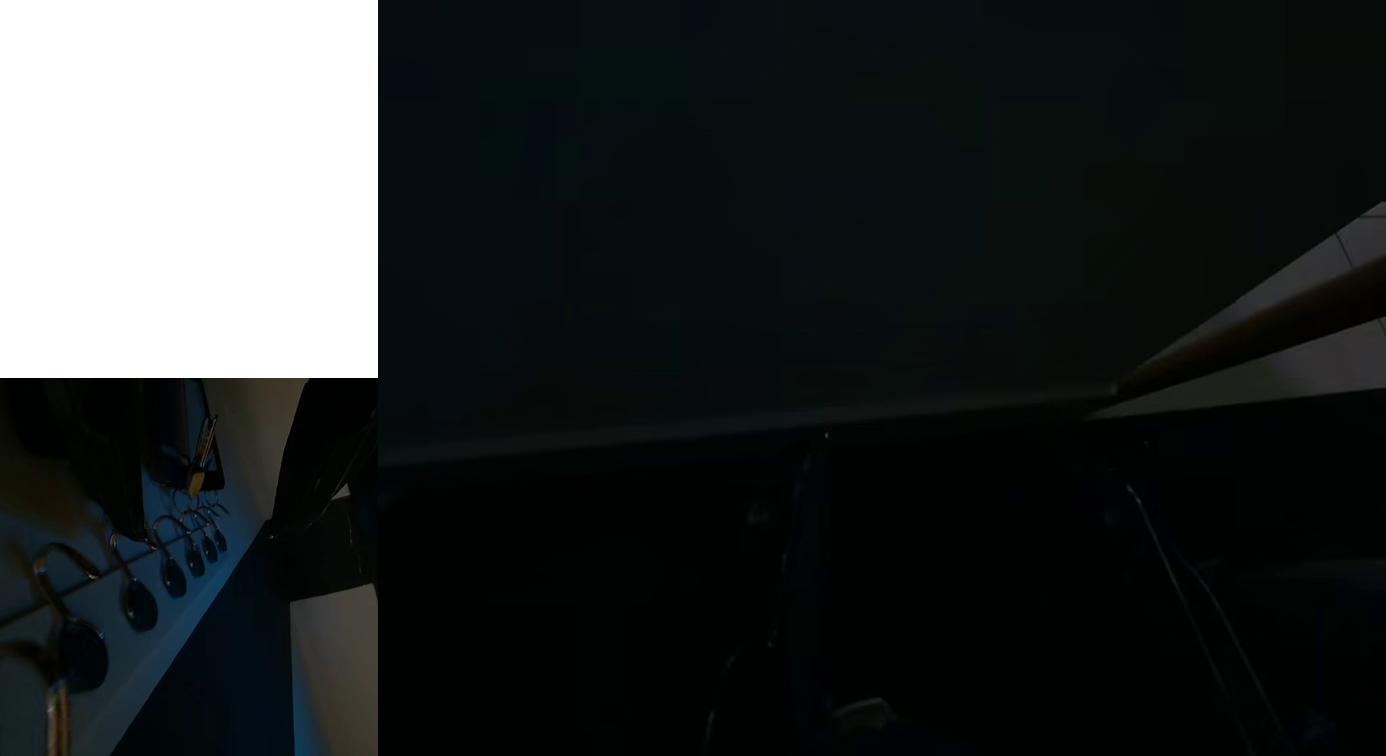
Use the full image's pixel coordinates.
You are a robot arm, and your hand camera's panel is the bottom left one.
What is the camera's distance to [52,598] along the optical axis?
8.3 cm

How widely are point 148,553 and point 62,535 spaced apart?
4.8 cm

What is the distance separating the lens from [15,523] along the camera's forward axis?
0.255 feet

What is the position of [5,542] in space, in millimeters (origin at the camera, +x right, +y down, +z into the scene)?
(-45, -6, 74)

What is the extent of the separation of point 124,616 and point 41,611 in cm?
3.2

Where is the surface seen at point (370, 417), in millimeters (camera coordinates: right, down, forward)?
(37, -31, 65)

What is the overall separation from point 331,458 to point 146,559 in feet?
0.263

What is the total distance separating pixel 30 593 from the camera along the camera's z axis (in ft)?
0.260

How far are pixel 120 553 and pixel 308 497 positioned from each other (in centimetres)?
6.6

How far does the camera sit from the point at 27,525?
8.1 centimetres

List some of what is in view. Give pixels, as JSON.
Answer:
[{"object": "silver key", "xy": [197, 469]}]

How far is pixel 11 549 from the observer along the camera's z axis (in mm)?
76

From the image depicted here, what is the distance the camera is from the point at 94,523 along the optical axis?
0.104 meters

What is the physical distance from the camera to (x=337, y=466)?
73mm

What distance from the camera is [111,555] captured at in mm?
108
